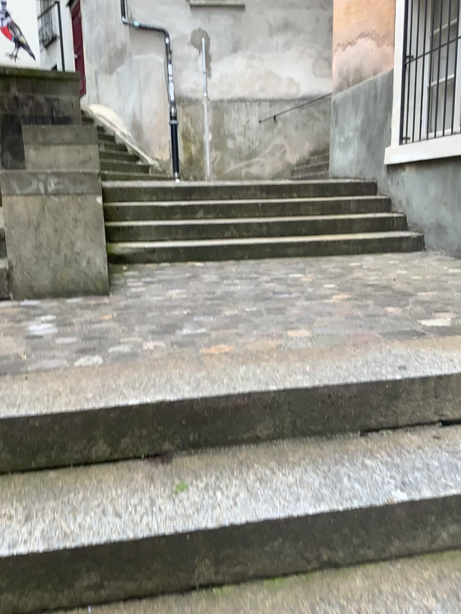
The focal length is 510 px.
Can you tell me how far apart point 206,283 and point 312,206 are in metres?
2.10

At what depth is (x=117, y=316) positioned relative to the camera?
238cm

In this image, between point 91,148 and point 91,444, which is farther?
point 91,148

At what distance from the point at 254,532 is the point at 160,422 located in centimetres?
39

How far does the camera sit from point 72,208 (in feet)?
8.79

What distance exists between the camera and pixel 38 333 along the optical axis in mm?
2113

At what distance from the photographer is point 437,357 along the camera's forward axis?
5.61 feet

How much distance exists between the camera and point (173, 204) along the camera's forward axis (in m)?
4.79

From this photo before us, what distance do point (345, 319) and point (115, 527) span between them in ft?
4.70

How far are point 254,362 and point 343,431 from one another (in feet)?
1.21

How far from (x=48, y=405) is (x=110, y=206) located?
11.5 feet

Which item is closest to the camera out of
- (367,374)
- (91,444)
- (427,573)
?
(427,573)

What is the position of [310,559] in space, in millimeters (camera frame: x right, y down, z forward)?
(188, 608, 1207)

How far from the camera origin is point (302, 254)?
14.1 feet

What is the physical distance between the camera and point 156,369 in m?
1.67

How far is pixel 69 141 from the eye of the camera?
3637mm

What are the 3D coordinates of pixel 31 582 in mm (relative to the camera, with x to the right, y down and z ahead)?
(-421, 601, 1091)

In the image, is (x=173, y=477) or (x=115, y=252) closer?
(x=173, y=477)

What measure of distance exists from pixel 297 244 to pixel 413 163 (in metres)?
1.22

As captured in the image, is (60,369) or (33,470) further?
(60,369)

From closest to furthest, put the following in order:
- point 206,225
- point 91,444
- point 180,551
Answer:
point 180,551
point 91,444
point 206,225

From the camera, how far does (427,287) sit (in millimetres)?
2934

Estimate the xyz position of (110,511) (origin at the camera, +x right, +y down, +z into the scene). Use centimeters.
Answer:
(-28, 50, 121)
